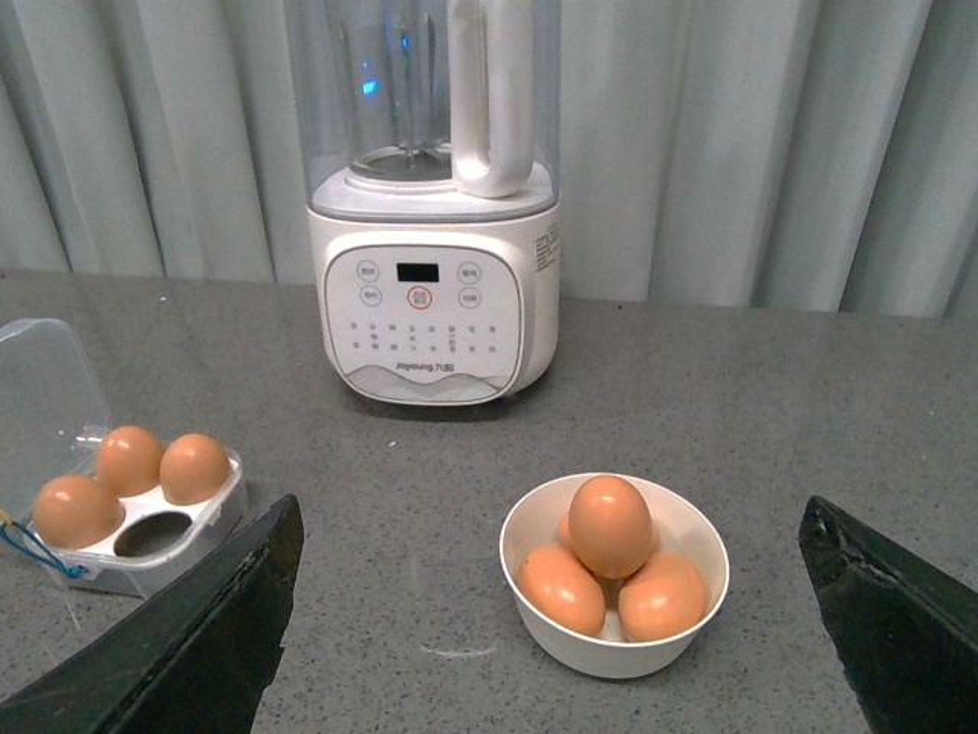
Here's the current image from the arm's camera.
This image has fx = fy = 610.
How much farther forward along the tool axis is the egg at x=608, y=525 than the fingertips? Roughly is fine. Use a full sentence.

In the pointing direction, the distance still to close between the jaws and the egg at x=608, y=525 is 15 cm.

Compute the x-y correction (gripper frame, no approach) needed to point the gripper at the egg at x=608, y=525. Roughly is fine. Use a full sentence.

The horizontal and vertical correction to target the egg at x=608, y=525 is 5 cm to the right and 15 cm down.

